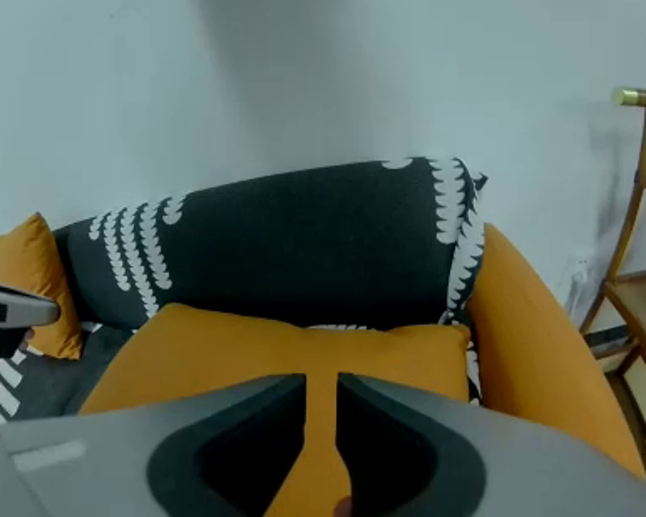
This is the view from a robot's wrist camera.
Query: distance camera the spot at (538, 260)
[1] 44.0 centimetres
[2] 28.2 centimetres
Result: 1
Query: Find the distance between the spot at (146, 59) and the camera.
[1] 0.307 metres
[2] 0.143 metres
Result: 1
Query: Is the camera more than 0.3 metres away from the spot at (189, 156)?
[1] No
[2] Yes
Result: 2
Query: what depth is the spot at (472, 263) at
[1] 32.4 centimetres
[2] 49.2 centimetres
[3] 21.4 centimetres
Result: 1
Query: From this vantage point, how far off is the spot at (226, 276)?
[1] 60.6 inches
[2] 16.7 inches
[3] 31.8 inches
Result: 2
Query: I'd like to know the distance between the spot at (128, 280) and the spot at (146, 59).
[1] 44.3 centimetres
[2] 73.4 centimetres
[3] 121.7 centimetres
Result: 1
